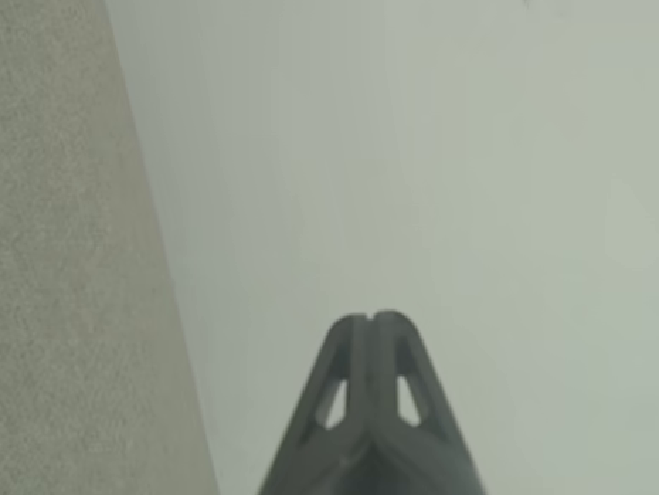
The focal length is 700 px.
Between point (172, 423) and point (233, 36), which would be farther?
point (233, 36)

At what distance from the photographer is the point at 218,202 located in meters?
0.620

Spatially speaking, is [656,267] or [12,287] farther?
[656,267]

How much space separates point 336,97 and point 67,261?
1.086 ft

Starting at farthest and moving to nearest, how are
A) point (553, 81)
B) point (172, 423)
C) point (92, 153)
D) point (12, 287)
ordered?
point (553, 81) > point (172, 423) > point (92, 153) > point (12, 287)

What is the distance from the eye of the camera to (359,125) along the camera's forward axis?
1.893 feet

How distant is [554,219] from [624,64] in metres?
0.143

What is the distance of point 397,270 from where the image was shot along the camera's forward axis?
64.4 cm

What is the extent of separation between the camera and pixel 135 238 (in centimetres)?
34.6

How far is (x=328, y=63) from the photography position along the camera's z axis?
553mm

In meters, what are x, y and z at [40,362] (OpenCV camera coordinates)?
(-0.103, 0.041, 0.255)

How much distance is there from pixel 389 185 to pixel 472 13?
0.510 feet

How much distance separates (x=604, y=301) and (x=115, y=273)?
486 millimetres

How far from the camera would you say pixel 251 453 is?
0.768 m

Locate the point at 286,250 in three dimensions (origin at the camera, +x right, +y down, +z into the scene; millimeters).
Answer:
(-38, 3, 640)

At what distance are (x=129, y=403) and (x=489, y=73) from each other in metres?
0.375

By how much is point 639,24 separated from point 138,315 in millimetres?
428

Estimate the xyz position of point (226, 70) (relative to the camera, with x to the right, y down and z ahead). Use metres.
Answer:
(-0.080, -0.138, 0.563)

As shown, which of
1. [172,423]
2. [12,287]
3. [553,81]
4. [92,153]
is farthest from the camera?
[553,81]

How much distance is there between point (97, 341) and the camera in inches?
11.83

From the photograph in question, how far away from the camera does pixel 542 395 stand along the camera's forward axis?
708mm

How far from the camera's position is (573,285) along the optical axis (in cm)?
64.0

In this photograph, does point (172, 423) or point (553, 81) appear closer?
point (172, 423)
